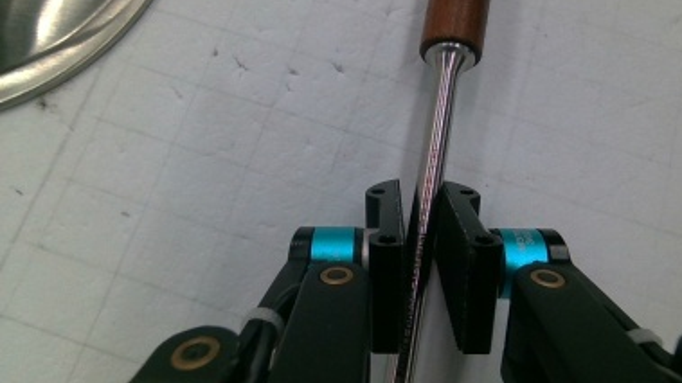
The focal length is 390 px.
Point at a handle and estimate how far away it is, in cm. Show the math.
Pixel: (447, 20)
Endpoints: (426, 14), (487, 23)
Size in the image = √((487 - 426)² + (23 - 14)²) = 62 px
Actual size ≈ 1.5 cm
Depth = focal length × actual size / size in the image = 390 × 1.5 / 62 = 9.4 cm
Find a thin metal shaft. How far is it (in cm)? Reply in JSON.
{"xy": [448, 56], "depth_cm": 9.3}
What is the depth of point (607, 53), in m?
0.125
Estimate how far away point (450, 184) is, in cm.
9.4
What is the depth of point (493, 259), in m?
0.073
